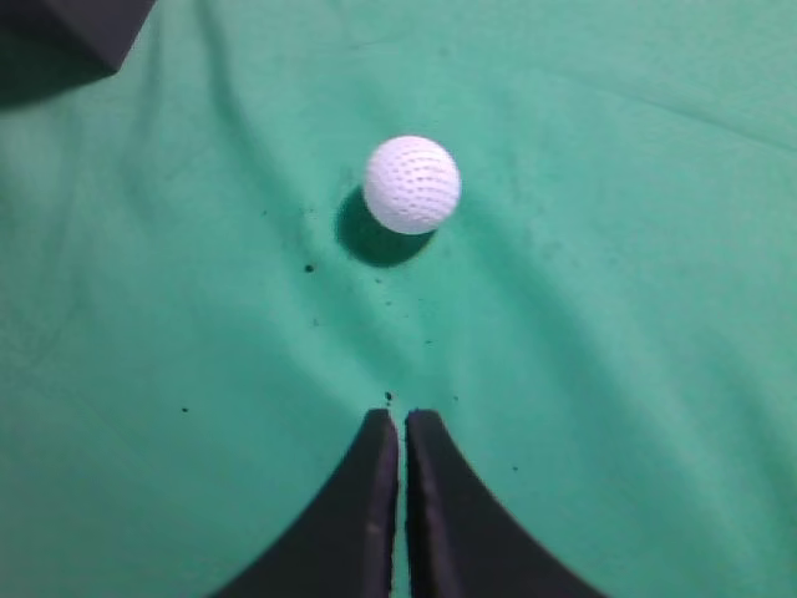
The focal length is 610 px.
How much should the hand move up or down, in its own frame, to line up with the cube at pixel (70, 30) in millimetres?
Answer: up 60 mm
Compute the displacement from the fingertips to the ball at pixel (412, 185) in the end-effector frame. In millimetres, please.
Answer: right 9 mm, up 7 mm, forward 133 mm
I'm aiming for the cube at pixel (70, 30): left or right from here?
Answer: left
How far must you still advance to be level with the cube at pixel (70, 30) in millimetres?
Answer: approximately 184 mm
